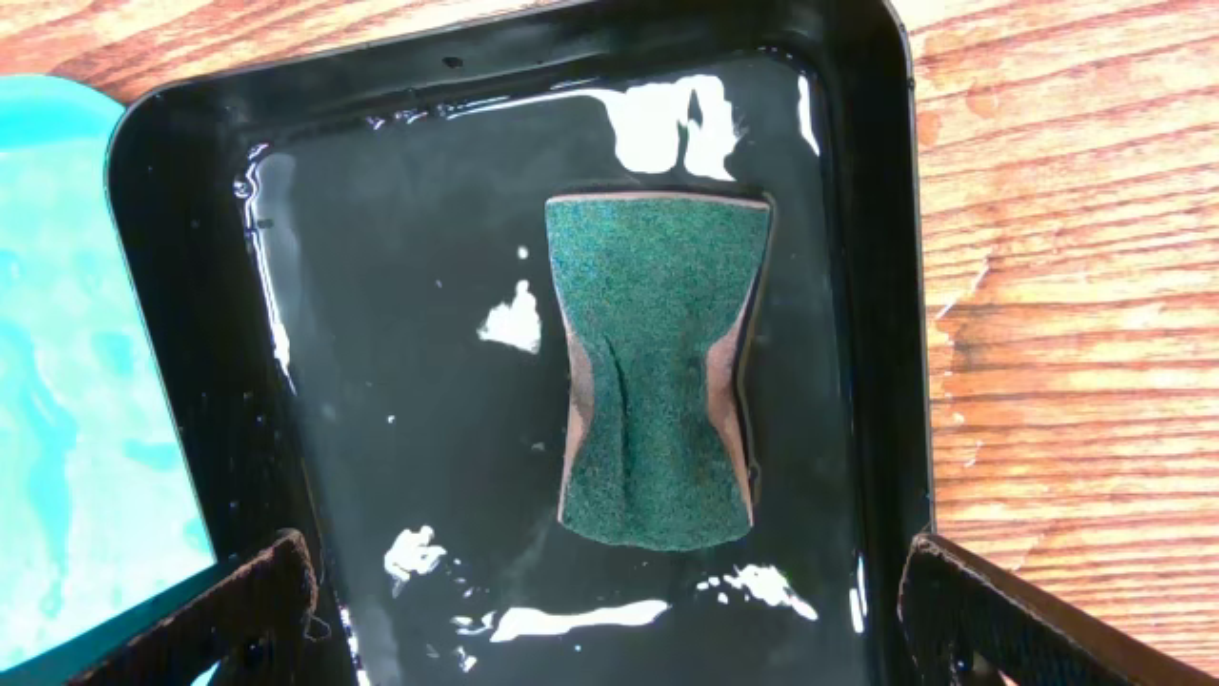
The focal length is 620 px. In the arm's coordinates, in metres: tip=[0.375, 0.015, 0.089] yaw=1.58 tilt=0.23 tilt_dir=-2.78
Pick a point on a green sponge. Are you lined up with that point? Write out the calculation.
Green sponge: pixel (658, 254)
Where the gripper would land: (626, 419)
Offset right in the picture ≈ 0.007 m
Offset up in the picture ≈ 0.043 m
Picture right, in the arm's axes = (cos(yaw), sin(yaw)) = (cos(1.58), sin(1.58)) = (-0.009, 1.000)
Picture up, in the arm's axes = (-sin(yaw), cos(yaw)) = (-1.000, -0.009)
Move = offset right × picture right + offset up × picture up = 0.007 × (-0.009, 1.000) + 0.043 × (-1.000, -0.009) = (-0.043, 0.007) m
New position = tip + move = (0.375, 0.015) + (-0.043, 0.007) = (0.332, 0.022) m
Length of the move = √((-0.043)² + 0.007²) = 0.044 m
Lined up (within 0.02 m)? 0.044 ≥ 0.02, so no
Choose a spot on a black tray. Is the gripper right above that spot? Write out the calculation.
Black tray: pixel (362, 441)
Where the gripper would land: (626, 419)
Offset right in the picture ≈ -0.086 m
Offset up in the picture ≈ -0.020 m
Picture right, in the arm's axes = (cos(yaw), sin(yaw)) = (cos(1.58), sin(1.58)) = (-0.009, 1.000)
Picture up, in the arm's axes = (-sin(yaw), cos(yaw)) = (-1.000, -0.009)
Move = offset right × picture right + offset up × picture up = -0.086 × (-0.009, 1.000) + (-0.020) × (-1.000, -0.009) = (0.021, -0.086) m
New position = tip + move = (0.375, 0.015) + (0.021, -0.086) = (0.396, -0.071) m
Length of the move = √(0.021² + (-0.086)²) = 0.089 m
Lined up (within 0.02 m)? 0.089 ≥ 0.02, so no
